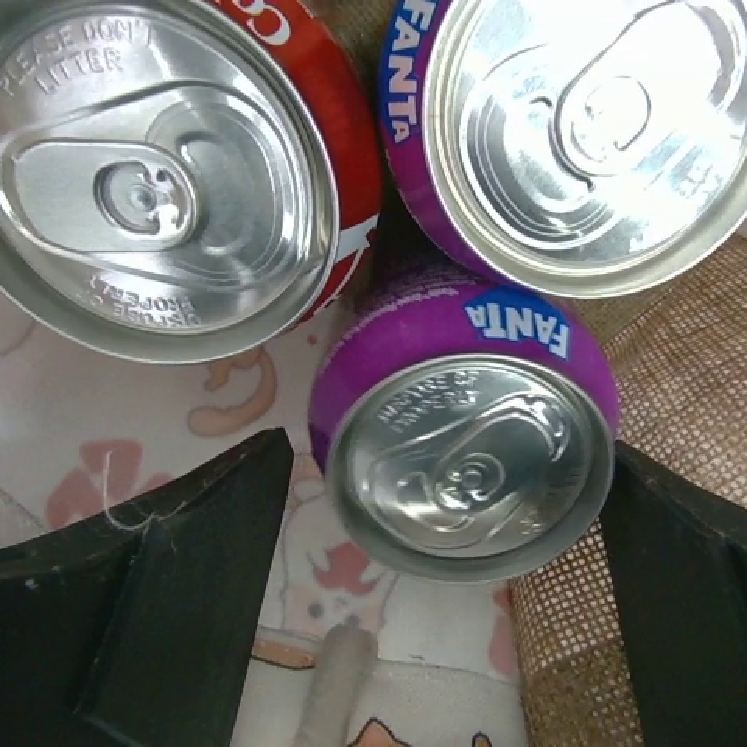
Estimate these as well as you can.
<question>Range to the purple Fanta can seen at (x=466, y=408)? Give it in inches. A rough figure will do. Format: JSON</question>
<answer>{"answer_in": 4}</answer>
